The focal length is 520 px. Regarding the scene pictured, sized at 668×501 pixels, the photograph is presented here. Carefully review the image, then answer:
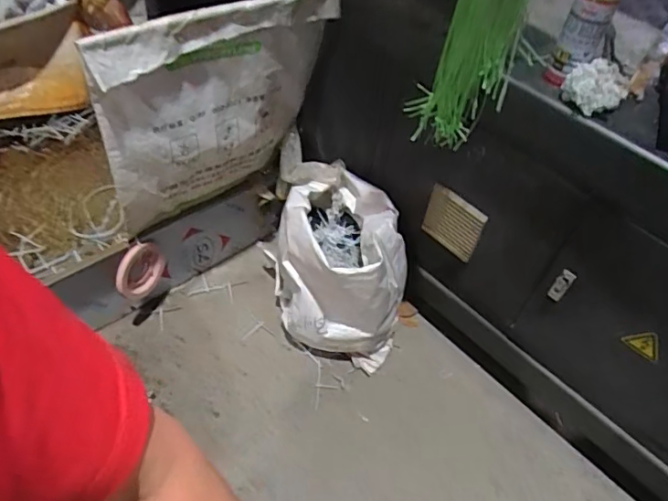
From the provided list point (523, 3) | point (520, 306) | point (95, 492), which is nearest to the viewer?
point (95, 492)

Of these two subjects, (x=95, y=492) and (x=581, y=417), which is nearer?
(x=95, y=492)

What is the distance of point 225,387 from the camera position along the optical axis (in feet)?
4.445

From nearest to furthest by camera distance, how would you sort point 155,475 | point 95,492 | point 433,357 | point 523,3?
point 95,492 → point 155,475 → point 523,3 → point 433,357

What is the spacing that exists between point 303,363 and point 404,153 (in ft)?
2.278

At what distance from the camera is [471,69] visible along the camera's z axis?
0.896 metres

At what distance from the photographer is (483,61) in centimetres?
88.7

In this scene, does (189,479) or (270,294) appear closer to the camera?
(189,479)

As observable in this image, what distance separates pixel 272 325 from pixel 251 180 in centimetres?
41.1

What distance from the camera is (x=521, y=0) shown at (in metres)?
0.830

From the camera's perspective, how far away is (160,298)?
1501 millimetres

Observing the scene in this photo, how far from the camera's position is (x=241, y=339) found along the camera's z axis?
4.732ft

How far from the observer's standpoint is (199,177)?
4.221 ft

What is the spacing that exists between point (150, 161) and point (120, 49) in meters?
0.260

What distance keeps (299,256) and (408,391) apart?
493 mm

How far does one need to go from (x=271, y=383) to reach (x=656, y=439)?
893mm

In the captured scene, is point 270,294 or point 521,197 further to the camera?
point 270,294

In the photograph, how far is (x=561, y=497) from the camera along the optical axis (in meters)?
1.236

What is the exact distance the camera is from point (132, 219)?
1213 millimetres

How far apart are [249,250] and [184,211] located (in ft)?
1.082

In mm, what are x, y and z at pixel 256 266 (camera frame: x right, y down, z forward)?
(-237, 49, 1594)

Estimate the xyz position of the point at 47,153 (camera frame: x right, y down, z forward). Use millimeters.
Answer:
(-939, -319, 1717)

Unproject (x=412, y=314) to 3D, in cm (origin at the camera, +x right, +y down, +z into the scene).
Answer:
(22.7, 18.6, 151.2)
